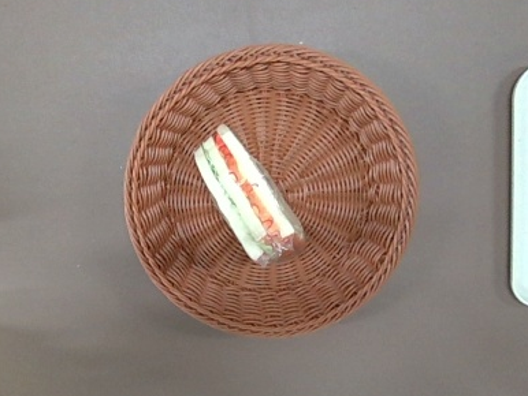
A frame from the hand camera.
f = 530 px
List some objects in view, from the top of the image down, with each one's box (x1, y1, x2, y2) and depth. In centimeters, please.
brown wicker basket: [124, 45, 417, 336], 55.2 cm
wrapped sandwich: [194, 126, 305, 266], 46.7 cm

